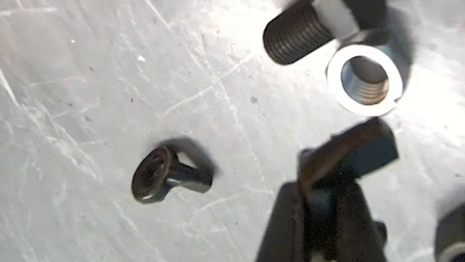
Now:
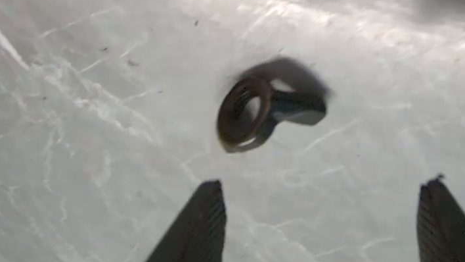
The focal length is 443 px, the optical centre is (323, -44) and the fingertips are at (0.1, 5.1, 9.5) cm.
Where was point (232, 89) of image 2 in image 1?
[149, 153]
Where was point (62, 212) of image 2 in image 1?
[28, 220]
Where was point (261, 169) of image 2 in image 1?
[169, 218]
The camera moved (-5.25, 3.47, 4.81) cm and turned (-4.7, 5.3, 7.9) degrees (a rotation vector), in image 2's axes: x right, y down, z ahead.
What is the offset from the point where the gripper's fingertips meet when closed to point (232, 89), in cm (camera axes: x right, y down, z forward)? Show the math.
In image 1: (149, 153)
Lens distortion: small
With the camera's turn undone = (149, 153) rotated by (4.7, -5.3, -7.9) degrees = (134, 142)
Parallax in x = 134 - 232 = -98 px
Pixels from centre = 134 - 323 = -189 px
Depth = (focal length * move right - pixels from centre * move ahead) / parallax = (443 * (-5.25) - (-189) * 4.81) / (-98) = (-2325.75 - (-909.09)) / (-98) = -1416.66 / (-98) = 14.5 cm
Right of the camera ~ -3.0 cm
Down from the camera ~ 4.1 cm
From the fingertips = (right, down, depth) - fingertips = (-3.0, 4.1, 14.5) - (0.1, 5.1, 9.5) = (-3.1, -1.0, 5.0) cm
Is that point where the fingertips would close? no
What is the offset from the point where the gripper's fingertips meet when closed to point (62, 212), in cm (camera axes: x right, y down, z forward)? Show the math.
In image 1: (28, 220)
Lens distortion: small, but non-square pixels can throw off triangulation
Estimated depth ~ 18.7 cm
Right of the camera ~ -11.0 cm
Down from the camera ~ 10.1 cm
From the fingertips = (right, down, depth) - fingertips = (-11.0, 10.1, 18.7) - (0.1, 5.1, 9.5) = (-11.1, 5.0, 9.2) cm
Is that point where the fingertips would close? no
